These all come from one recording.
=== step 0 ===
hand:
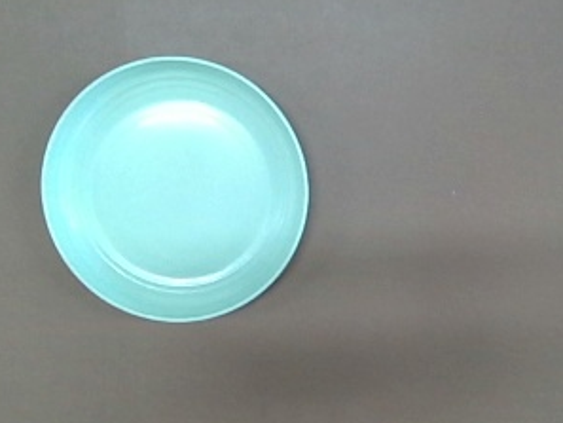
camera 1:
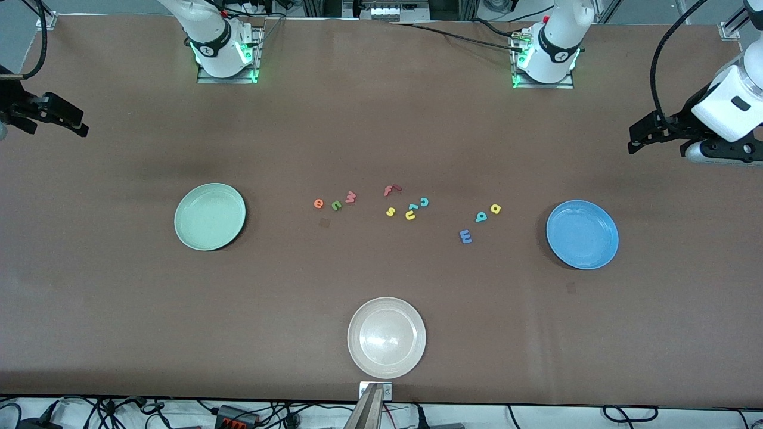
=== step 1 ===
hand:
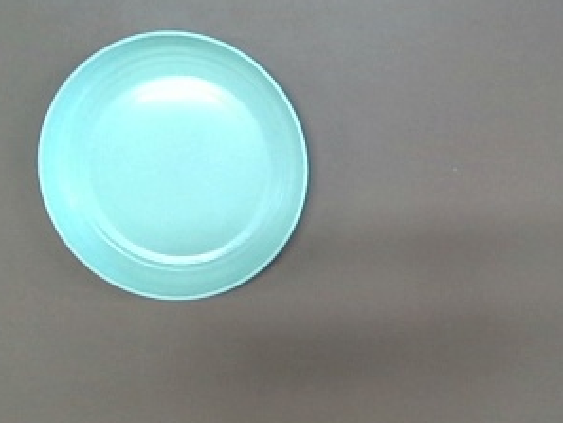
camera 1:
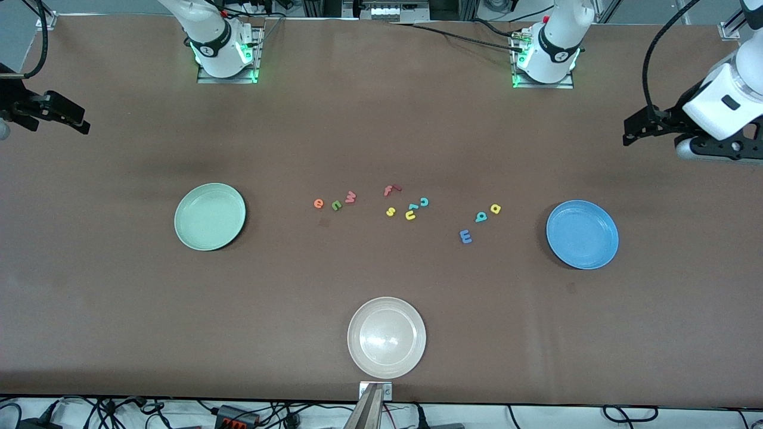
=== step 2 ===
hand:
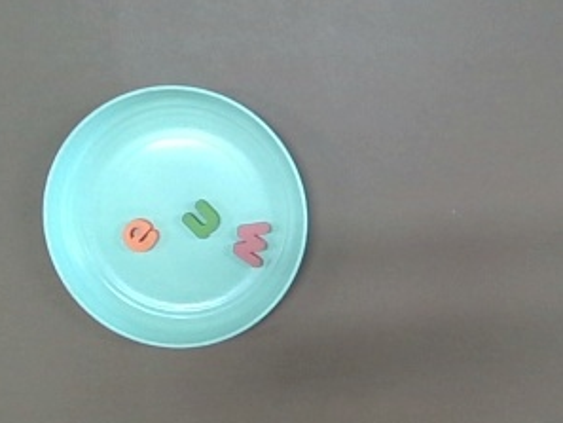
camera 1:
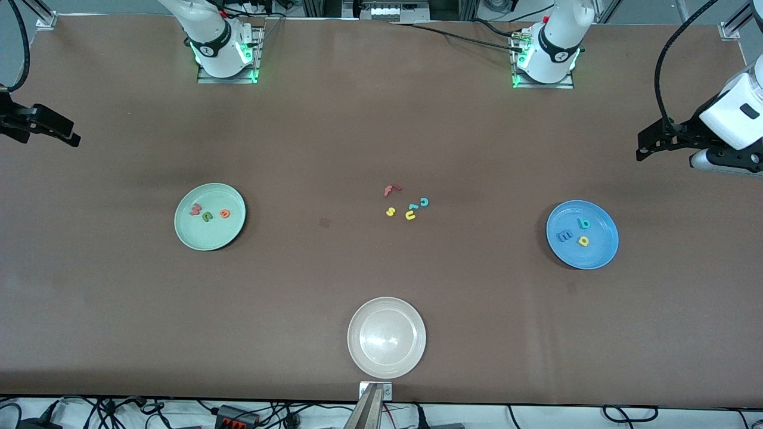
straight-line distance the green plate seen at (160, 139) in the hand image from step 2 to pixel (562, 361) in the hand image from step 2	36 centimeters
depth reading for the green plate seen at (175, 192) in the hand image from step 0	57 centimeters
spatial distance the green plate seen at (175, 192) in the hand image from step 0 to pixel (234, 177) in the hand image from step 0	5 centimeters
